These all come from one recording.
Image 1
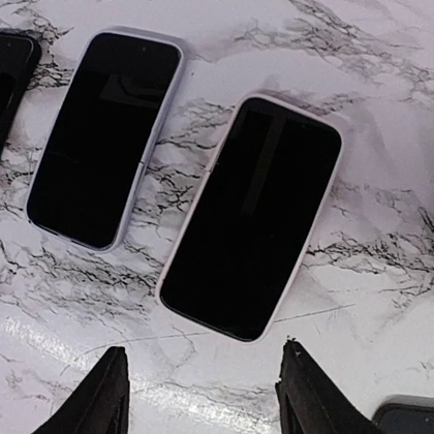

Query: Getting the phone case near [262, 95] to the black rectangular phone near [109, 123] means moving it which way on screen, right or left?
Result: left
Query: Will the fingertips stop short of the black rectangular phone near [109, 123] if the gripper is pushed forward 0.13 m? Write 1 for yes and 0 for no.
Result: 1
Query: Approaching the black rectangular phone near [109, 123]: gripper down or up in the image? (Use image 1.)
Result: up
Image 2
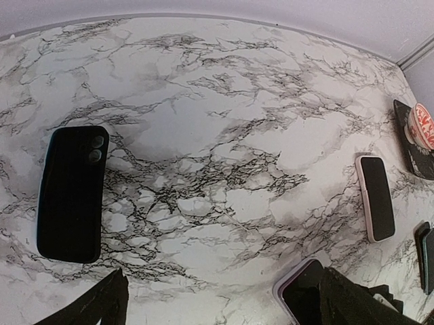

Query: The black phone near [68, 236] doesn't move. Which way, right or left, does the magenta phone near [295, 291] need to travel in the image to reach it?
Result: left
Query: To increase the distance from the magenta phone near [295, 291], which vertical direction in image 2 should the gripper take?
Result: up
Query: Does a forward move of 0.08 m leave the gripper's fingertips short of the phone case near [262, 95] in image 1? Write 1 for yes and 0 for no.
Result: 1
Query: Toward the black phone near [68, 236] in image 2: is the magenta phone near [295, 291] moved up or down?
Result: up
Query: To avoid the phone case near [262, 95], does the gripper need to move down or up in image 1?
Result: down
